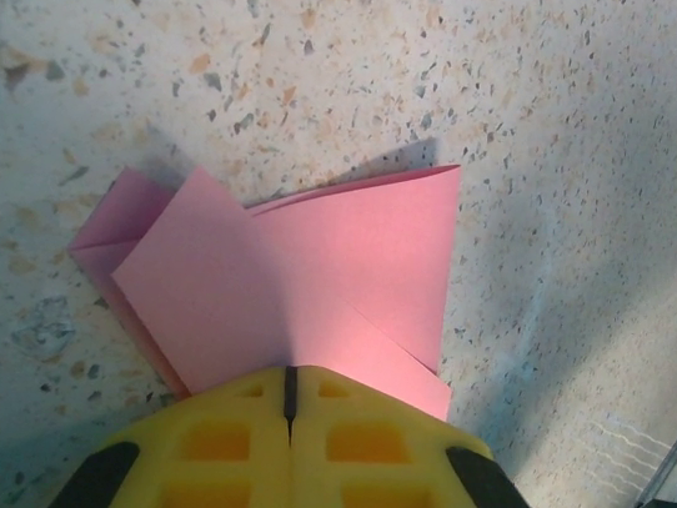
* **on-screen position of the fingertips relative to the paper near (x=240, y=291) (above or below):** below
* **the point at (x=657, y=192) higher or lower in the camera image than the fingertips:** higher
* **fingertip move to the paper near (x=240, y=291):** 0.8 centimetres left, 2.4 centimetres up, 0.1 centimetres back
